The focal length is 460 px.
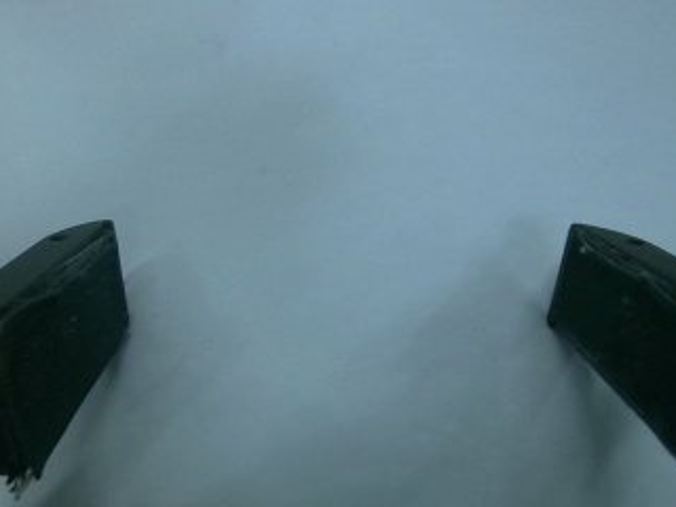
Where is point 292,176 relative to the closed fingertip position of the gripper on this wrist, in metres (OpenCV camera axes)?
(-0.014, -0.026, 0.001)

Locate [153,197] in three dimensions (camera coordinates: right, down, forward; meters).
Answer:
(-0.045, -0.014, 0.108)

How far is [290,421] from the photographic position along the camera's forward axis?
9.1 centimetres

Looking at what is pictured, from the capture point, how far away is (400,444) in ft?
0.302

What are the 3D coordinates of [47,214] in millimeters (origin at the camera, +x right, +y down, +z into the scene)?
(-68, -9, 103)

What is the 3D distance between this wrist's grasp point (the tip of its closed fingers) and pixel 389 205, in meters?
0.021

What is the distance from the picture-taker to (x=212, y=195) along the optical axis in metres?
0.110

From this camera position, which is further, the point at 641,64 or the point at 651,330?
the point at 641,64

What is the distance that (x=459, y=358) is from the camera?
10.1cm

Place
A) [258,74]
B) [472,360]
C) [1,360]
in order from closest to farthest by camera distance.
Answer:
1. [1,360]
2. [472,360]
3. [258,74]

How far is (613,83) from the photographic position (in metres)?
0.139

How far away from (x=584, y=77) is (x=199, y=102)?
11.1 cm

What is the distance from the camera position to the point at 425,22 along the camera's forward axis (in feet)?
0.464

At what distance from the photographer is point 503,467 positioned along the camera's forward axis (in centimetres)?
9.2

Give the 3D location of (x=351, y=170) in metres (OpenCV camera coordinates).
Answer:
(0.003, -0.021, 0.117)

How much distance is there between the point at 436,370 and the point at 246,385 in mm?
40

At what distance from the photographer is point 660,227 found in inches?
4.75

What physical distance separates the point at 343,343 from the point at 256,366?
0.063 feet

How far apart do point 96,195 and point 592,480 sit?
0.124m

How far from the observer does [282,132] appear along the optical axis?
0.119m

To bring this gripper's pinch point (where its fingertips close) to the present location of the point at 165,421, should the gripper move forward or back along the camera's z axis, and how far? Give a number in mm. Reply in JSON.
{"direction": "back", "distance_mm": 25}

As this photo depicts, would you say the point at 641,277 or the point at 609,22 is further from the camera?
the point at 609,22

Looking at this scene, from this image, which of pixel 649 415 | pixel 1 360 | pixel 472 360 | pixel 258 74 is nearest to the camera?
pixel 1 360

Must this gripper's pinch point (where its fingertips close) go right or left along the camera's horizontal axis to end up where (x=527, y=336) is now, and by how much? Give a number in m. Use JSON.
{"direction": "right", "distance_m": 0.039}

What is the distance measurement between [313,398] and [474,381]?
3.4 centimetres

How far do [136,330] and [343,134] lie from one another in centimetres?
7.1

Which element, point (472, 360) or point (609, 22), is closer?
point (472, 360)
